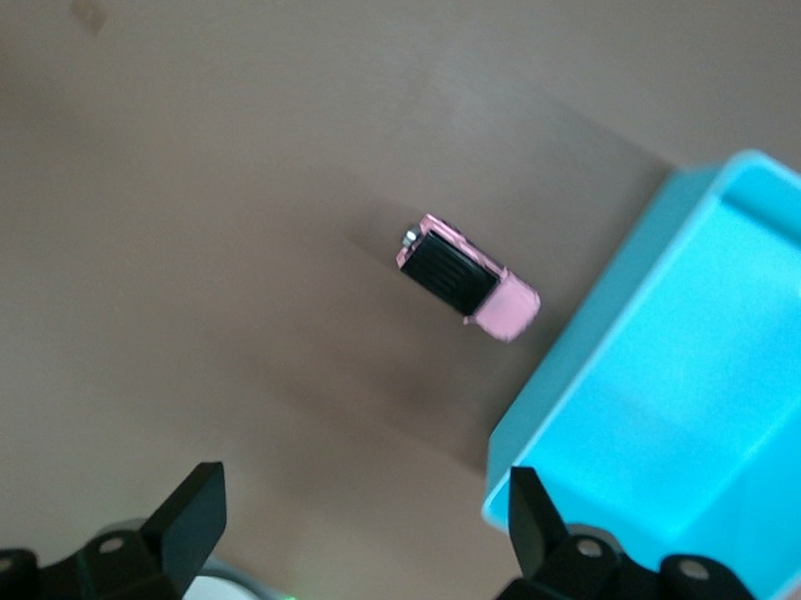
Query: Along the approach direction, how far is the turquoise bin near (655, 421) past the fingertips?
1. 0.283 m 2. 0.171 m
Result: 1.
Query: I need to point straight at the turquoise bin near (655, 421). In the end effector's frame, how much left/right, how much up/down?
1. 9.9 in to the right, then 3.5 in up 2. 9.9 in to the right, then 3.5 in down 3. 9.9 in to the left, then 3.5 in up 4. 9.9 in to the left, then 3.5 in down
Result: 2.
